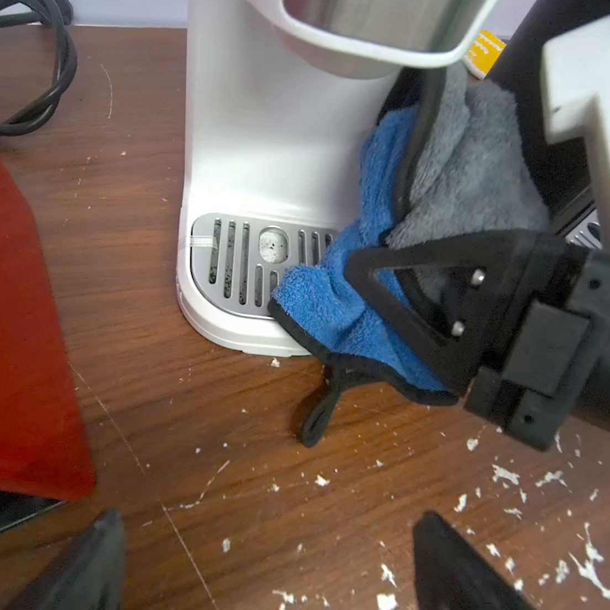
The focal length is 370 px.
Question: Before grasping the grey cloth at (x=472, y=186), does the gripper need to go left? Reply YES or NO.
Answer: NO.

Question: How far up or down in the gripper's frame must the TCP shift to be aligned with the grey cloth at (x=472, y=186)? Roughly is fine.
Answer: Up: 2 inches.

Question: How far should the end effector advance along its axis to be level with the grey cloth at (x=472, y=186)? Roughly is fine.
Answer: 4 inches.

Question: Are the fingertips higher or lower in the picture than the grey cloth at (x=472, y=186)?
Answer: Lower.

